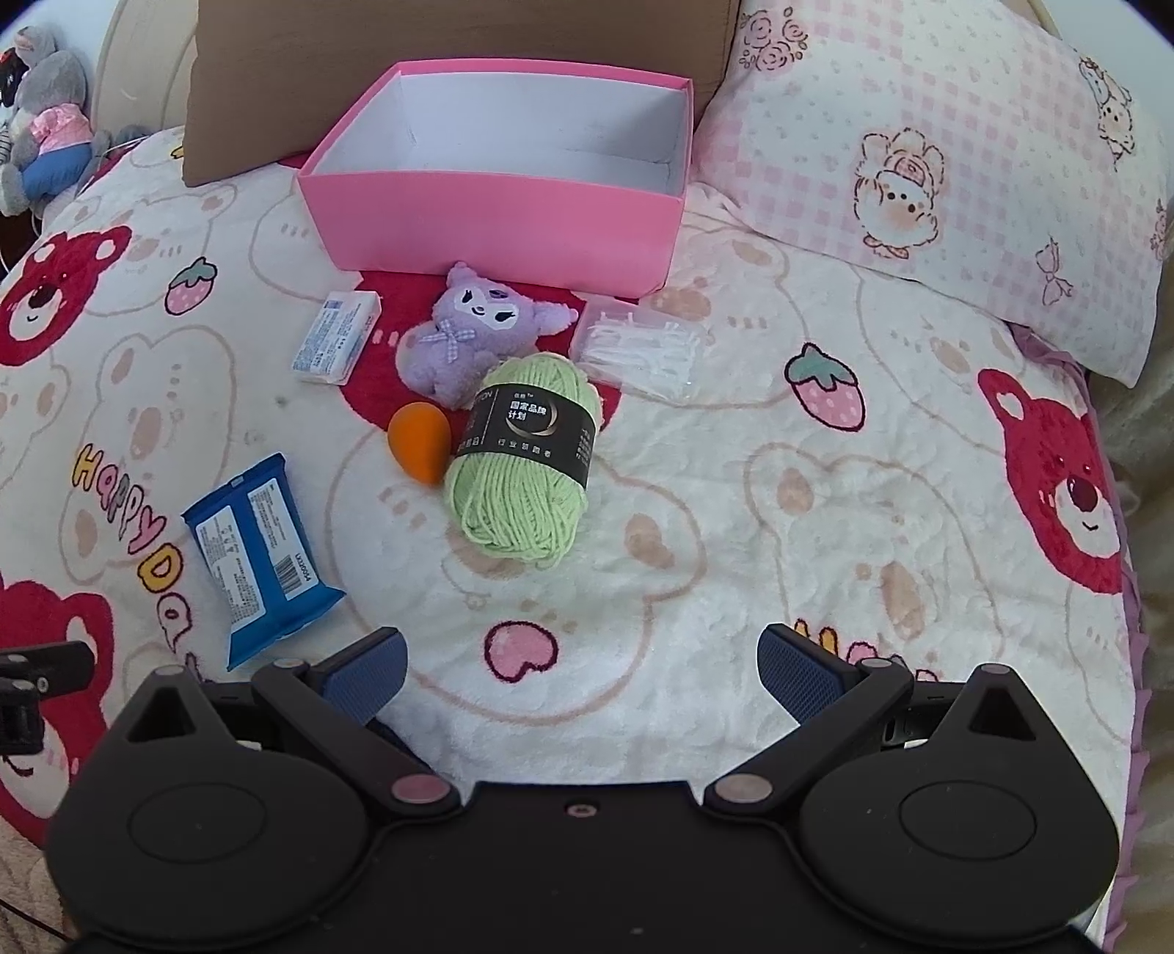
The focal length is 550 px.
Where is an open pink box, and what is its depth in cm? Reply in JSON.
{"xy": [485, 229], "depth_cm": 35.5}
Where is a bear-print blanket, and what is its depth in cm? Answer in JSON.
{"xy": [806, 513], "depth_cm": 33.4}
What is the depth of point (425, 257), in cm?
38.6
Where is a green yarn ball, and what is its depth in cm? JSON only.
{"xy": [523, 467], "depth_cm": 26.6}
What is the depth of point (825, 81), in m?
0.352
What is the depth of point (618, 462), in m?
0.344
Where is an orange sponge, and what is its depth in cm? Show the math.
Position in the image: (420, 440)
Endpoints: (419, 401), (419, 483)
Size in pixels = 483 - 401 = 82 px
True size ≈ 5.0 cm
Depth = focal length × true size / size in pixels = 550 × 5.0 / 82 = 33.5 cm
